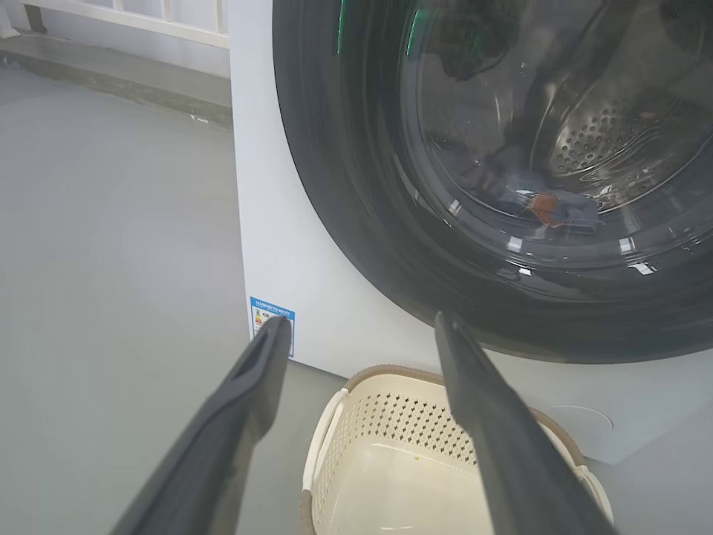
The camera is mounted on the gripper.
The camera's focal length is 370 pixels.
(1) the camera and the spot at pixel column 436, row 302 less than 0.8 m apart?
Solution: Yes.
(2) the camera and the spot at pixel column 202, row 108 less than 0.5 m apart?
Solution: No.
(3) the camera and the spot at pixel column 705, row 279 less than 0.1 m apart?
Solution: No.
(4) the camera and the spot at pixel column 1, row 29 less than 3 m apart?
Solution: Yes.
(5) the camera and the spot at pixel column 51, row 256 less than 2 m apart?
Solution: Yes.
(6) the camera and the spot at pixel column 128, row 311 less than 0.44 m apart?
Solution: No.
